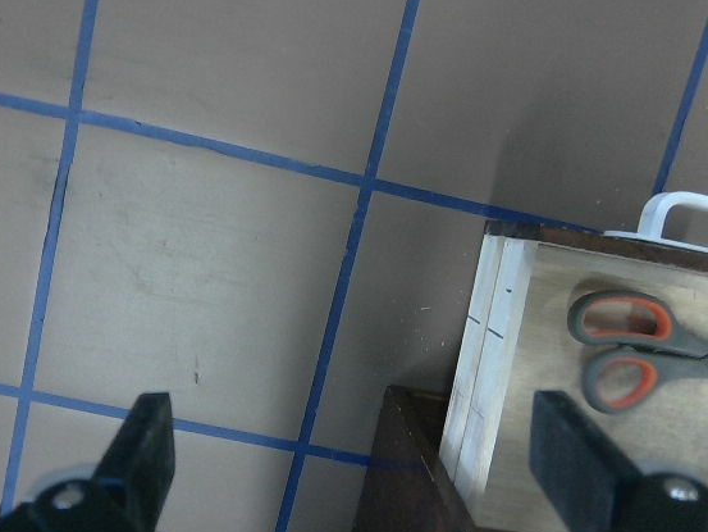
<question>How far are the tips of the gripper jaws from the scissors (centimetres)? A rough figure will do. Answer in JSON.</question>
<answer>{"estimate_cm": 32}</answer>
